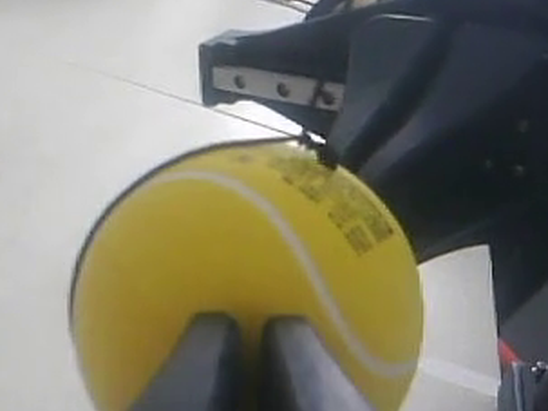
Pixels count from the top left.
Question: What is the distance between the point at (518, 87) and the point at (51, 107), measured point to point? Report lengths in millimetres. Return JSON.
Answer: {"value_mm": 580}

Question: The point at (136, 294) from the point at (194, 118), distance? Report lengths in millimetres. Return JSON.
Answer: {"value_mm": 672}

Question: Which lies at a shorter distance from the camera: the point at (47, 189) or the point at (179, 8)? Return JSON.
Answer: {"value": "point at (47, 189)"}

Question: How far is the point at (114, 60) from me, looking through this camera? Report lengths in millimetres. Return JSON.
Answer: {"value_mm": 890}

